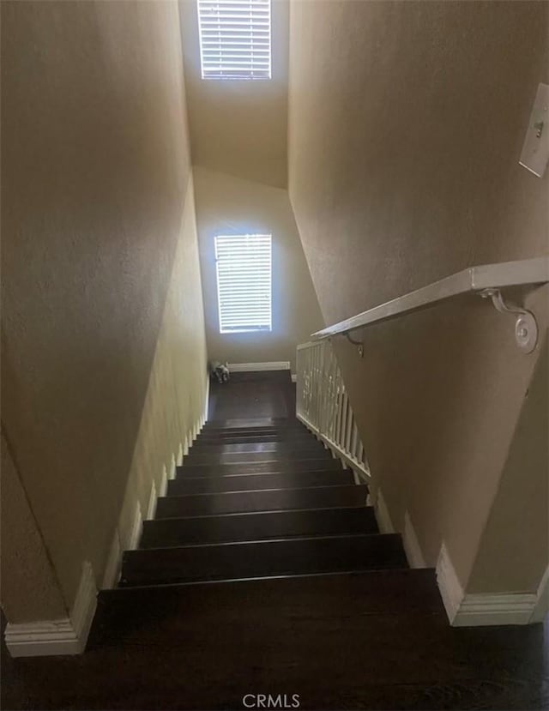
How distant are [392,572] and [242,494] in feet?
3.33

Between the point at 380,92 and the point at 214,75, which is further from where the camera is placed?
the point at 214,75

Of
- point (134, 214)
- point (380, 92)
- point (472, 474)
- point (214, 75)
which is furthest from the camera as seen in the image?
point (214, 75)

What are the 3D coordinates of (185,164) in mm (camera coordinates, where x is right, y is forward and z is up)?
(-819, 4043, 1765)

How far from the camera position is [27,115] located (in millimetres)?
833

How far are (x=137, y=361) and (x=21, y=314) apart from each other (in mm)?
1077

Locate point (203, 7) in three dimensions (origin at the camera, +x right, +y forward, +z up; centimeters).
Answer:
(-61, 378, 300)

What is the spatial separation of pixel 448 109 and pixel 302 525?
159 centimetres

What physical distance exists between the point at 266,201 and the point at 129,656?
15.5 ft

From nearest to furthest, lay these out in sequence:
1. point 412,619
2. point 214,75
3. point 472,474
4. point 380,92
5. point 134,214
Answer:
point 472,474 < point 412,619 < point 380,92 < point 134,214 < point 214,75

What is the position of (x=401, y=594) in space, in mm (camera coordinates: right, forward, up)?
(369, 1268, -692)

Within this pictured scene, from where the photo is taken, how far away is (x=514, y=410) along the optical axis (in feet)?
2.75

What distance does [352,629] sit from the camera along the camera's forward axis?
120 centimetres

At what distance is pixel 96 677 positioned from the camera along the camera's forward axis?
1.09 metres

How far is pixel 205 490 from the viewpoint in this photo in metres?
2.48

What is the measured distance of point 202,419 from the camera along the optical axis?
5.07 metres

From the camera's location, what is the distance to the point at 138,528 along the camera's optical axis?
1.79 metres

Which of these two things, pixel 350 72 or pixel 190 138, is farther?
pixel 190 138

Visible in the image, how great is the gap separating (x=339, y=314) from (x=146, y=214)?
47.1 inches

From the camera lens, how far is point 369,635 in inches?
46.8

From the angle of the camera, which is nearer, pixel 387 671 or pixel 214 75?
pixel 387 671

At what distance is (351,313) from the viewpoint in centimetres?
229

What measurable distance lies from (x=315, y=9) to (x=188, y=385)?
2.89 meters
